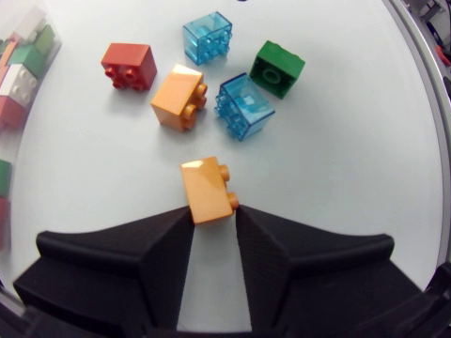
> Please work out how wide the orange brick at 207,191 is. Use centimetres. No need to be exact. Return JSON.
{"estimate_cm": 2}
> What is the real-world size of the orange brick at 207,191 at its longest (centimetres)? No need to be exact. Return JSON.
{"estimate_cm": 3}
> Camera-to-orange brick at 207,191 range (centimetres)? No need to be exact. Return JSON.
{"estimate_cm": 10}
